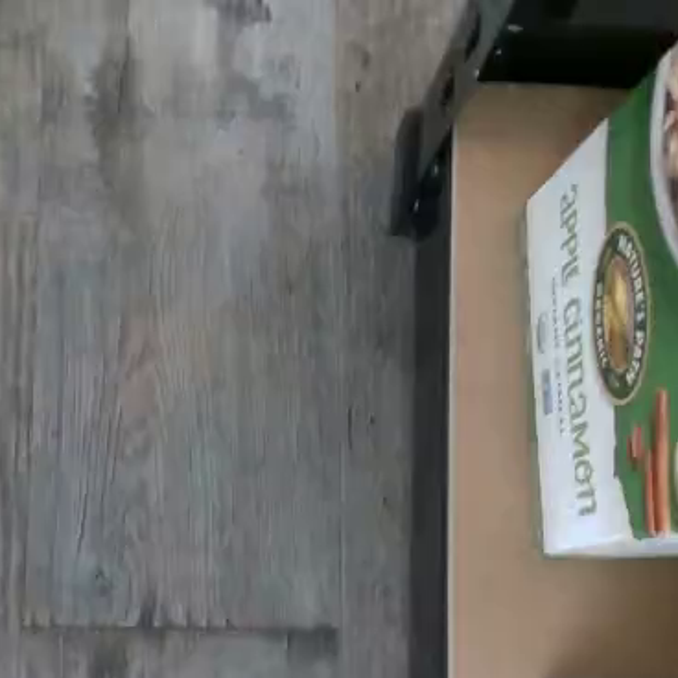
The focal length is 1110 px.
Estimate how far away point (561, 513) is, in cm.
36.1
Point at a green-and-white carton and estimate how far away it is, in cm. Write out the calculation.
Location: (649, 234)
Edge pixels: (649, 78), (649, 553)
Span in the image = 553 − 78 = 475 px
Physical span ≈ 12.8 cm
Depth = focal length × physical span ÷ span in the image = 1110 × 12.8 ÷ 475 = 29.9 cm
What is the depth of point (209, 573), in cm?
46.2
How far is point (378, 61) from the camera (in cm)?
49.8
